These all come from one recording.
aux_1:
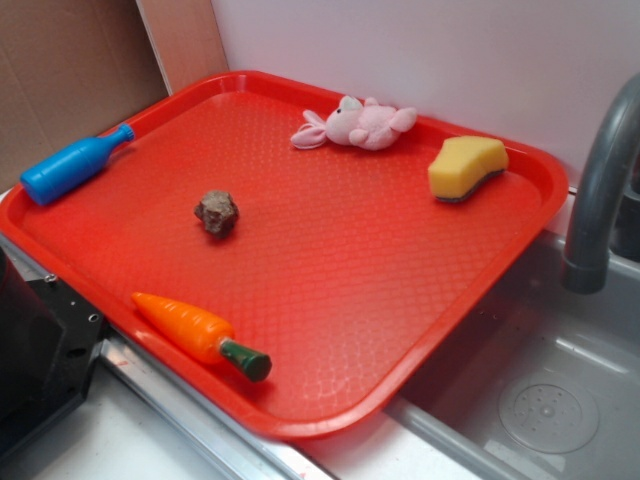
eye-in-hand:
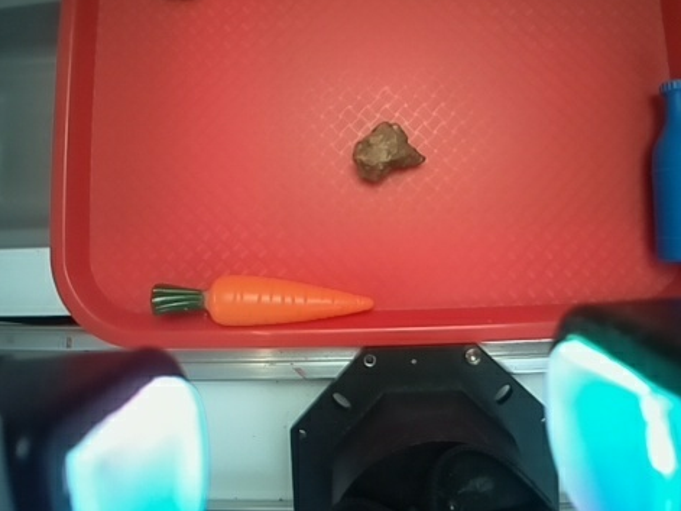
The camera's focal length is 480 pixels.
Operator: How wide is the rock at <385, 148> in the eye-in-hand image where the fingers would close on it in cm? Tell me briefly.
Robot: 3.7 cm, roughly.
